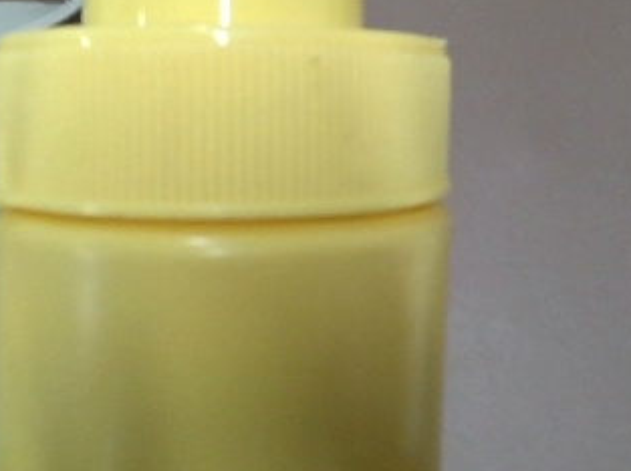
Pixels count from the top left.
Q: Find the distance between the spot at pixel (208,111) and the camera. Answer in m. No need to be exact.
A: 0.08 m
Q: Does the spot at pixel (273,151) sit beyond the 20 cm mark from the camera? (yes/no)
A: no
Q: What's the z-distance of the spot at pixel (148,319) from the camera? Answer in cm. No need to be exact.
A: 8 cm
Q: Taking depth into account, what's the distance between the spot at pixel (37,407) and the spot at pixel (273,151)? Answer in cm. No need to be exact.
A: 4 cm
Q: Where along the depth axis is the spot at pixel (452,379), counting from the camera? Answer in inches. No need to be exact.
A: 16 in
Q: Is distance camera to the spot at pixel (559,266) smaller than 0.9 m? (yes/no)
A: yes
